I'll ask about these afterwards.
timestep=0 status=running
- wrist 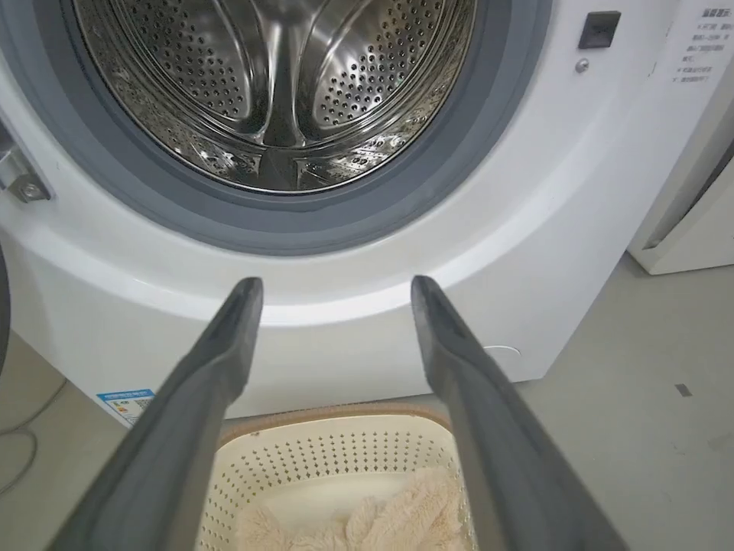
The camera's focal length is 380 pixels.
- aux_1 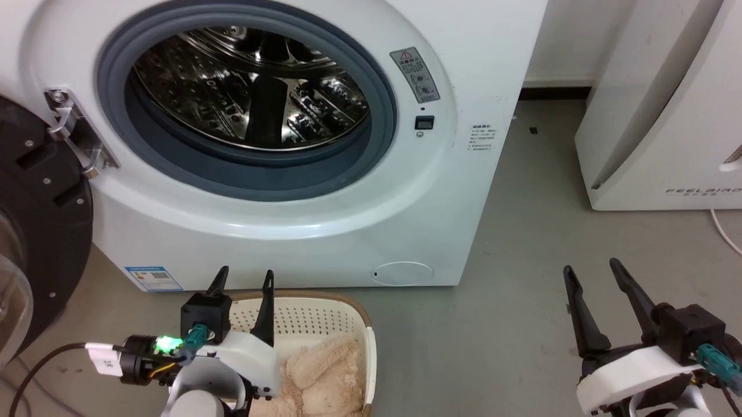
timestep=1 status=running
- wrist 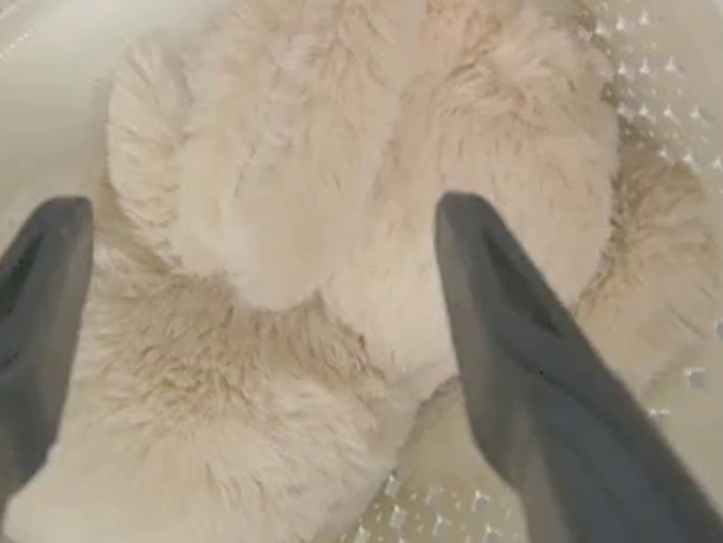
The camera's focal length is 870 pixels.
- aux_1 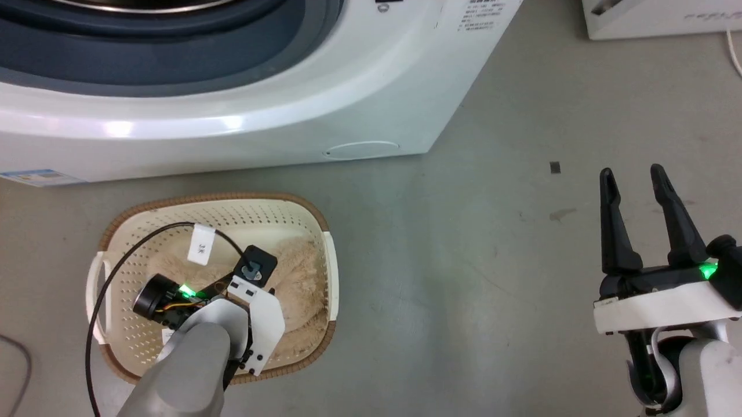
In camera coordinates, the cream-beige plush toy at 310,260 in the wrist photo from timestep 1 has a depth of 18.7 cm.
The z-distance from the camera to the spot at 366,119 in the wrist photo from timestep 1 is 18.1 cm.
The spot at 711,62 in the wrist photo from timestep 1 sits 18.5 cm from the camera.
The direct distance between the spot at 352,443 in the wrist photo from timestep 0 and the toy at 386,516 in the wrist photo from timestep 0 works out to 10.7 cm.
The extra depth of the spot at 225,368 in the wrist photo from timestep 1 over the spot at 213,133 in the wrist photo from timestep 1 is 3.0 cm.
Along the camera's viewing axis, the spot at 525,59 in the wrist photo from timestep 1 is 20.7 cm out.
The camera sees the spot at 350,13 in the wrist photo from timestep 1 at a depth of 17.2 cm.
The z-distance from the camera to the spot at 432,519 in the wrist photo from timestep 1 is 24.4 cm.
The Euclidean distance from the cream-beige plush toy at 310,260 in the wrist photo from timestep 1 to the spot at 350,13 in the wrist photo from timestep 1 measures 5.3 cm.
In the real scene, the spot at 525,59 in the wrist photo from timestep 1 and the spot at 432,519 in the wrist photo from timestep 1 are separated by 12.4 cm, point to point.
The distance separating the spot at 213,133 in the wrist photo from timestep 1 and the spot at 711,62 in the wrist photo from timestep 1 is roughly 10.6 cm.
